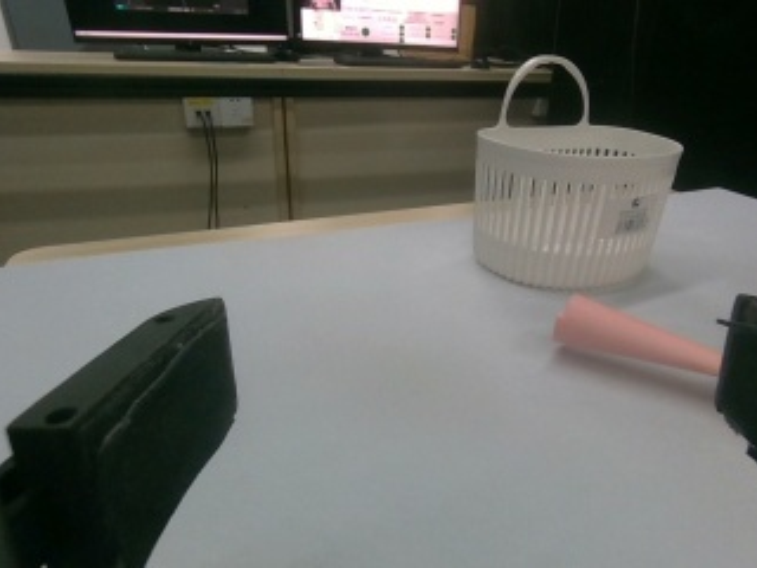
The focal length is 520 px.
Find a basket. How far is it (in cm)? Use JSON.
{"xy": [576, 181], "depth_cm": 33.6}
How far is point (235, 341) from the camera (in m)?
0.296
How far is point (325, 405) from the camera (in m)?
0.251
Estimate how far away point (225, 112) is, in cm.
132.6
